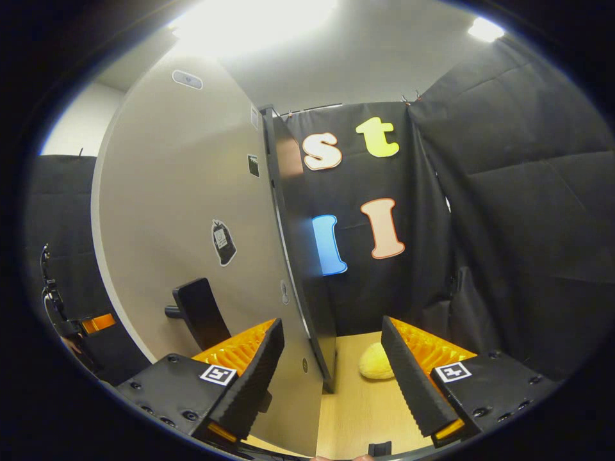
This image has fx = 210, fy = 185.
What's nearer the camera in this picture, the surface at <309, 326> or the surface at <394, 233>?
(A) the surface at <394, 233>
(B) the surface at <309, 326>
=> B
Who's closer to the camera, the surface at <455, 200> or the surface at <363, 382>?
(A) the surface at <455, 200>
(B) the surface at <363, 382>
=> B
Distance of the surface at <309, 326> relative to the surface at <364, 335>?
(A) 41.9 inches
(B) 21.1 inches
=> B
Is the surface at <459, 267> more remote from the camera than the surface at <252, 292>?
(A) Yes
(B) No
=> A
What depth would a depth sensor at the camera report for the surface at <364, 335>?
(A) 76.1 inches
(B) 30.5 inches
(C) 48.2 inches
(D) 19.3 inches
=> B
